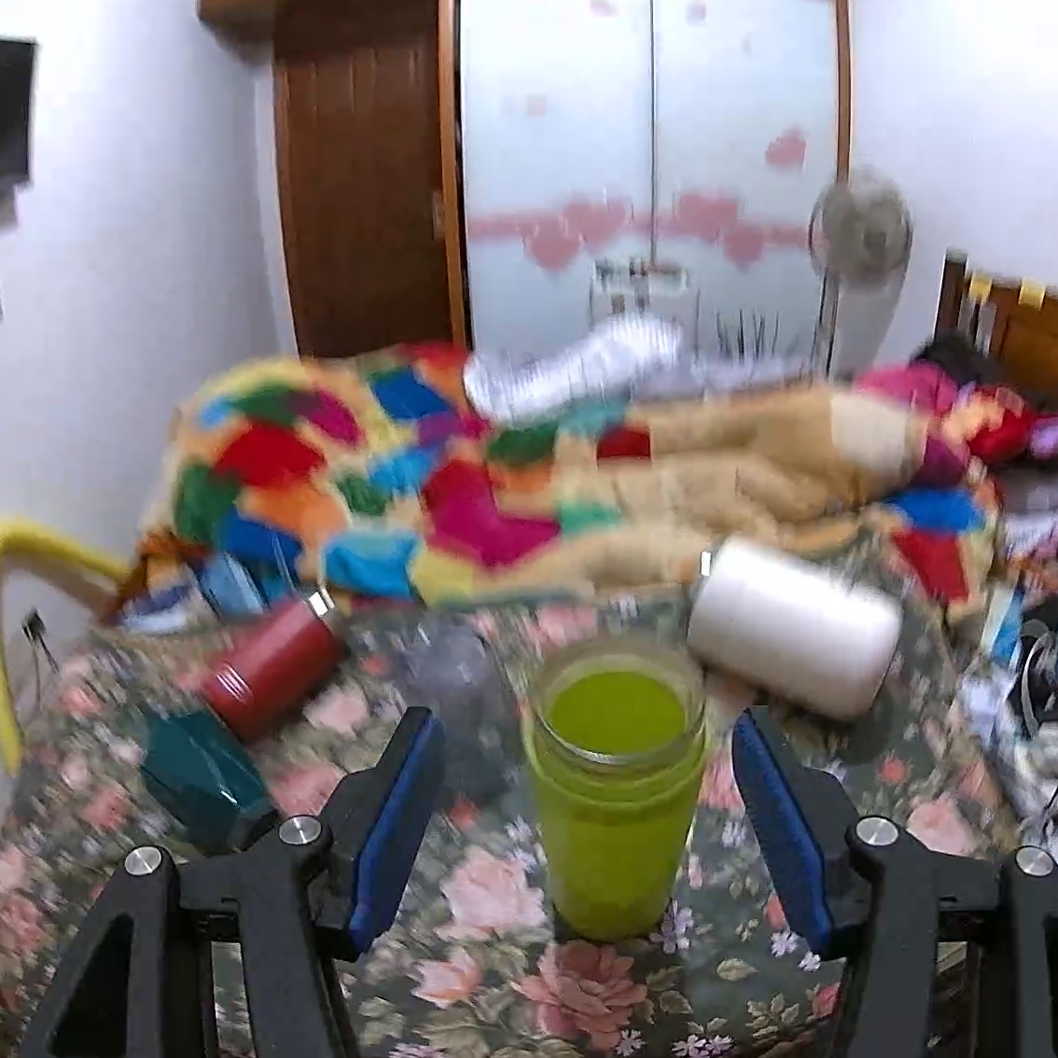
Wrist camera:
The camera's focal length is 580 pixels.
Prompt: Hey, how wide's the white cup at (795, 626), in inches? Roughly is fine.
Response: The white cup at (795, 626): about 4 inches.

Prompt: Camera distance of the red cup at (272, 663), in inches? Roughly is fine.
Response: That's 14 inches.

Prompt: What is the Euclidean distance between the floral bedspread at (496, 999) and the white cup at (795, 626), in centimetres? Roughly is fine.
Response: The distance is about 28 centimetres.

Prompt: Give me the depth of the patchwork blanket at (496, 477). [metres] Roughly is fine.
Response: The patchwork blanket at (496, 477) sits about 0.80 metres away.

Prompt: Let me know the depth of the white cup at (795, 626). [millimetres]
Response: Depth: 339 millimetres.

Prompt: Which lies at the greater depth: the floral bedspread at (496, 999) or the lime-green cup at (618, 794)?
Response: The floral bedspread, I'd say.

